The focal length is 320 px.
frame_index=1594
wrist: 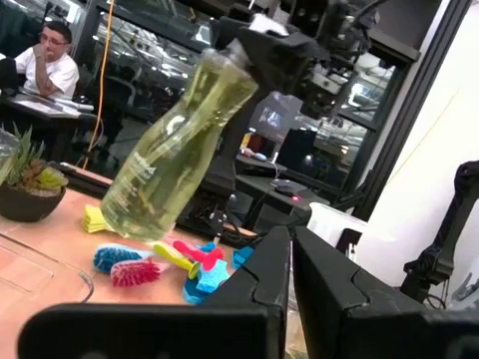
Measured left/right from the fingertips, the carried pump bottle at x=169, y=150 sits 7.0 cm left.
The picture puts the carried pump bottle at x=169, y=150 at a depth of 23.5 cm.
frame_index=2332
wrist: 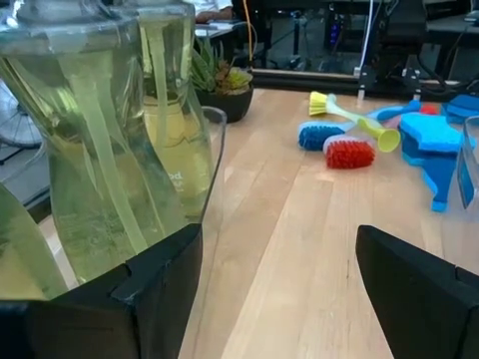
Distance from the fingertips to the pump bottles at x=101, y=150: 10.6 cm.
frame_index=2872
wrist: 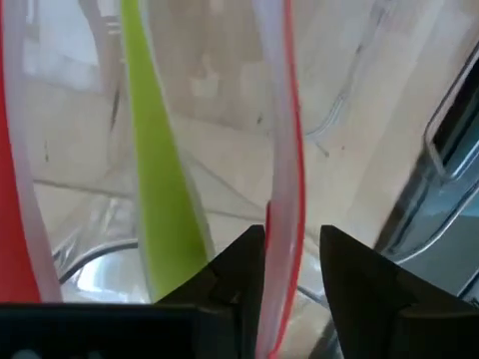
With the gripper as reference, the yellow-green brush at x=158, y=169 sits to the left.
